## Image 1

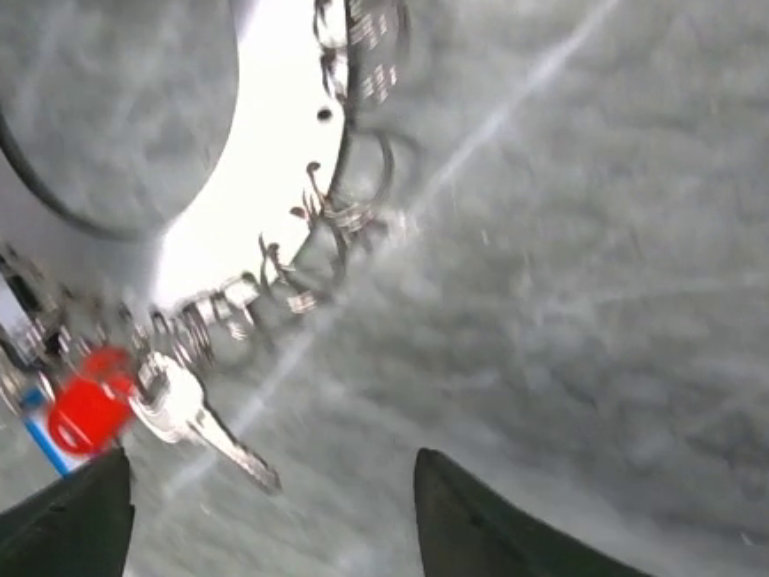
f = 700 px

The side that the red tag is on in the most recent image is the left.
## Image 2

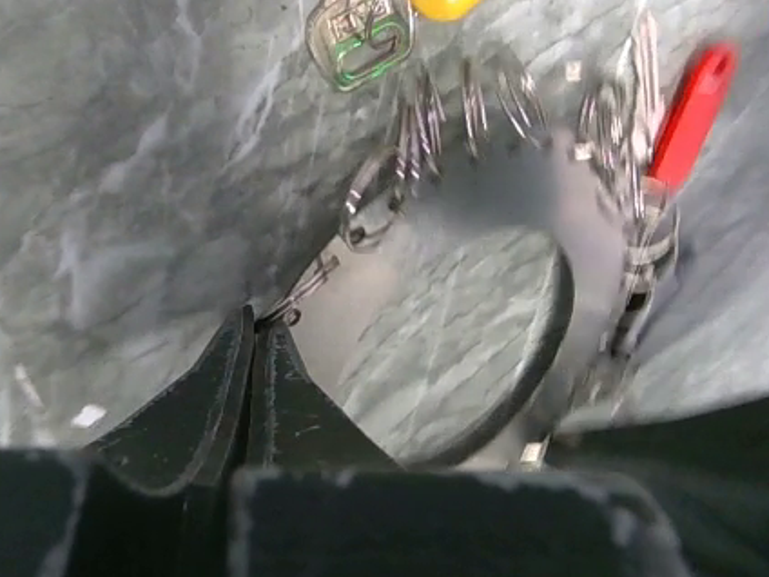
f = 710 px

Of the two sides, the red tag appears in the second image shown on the right.
